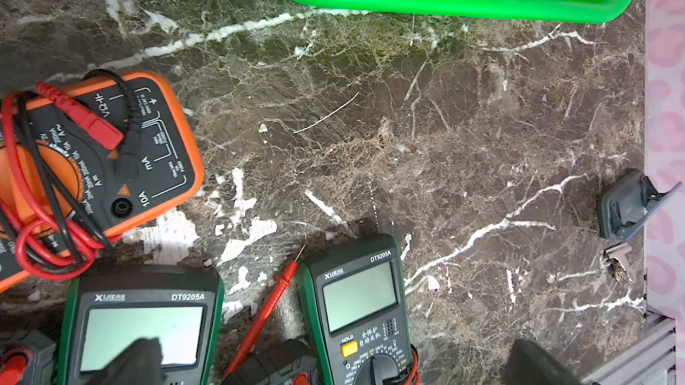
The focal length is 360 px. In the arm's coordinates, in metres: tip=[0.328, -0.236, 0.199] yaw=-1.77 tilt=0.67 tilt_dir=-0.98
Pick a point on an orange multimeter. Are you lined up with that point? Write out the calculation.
Orange multimeter: at (50, 174)
Spot straight below the gripper: (205, 226)
Gap right in the picture ≈ -0.080 m
Gap up in the picture ≈ 0.040 m
Picture right, in the arm's axes = (cos(yaw), sin(yaw)) = (cos(-1.77), sin(-1.77)) = (-0.198, -0.980)
Picture up, in the arm's axes = (-sin(yaw), cos(yaw)) = (0.980, -0.198)
Move = gap right × picture right + gap up × picture up = -0.080 × (-0.198, -0.980) + 0.040 × (0.980, -0.198) = (0.055, 0.070) m
Target = tip + move = (0.328, -0.236) + (0.055, 0.070) = (0.383, -0.166) m
Distance to move = √(0.055² + 0.070²) = 0.089 m
Lined up (within 0.02 m)? 0.089 ≥ 0.02, so no
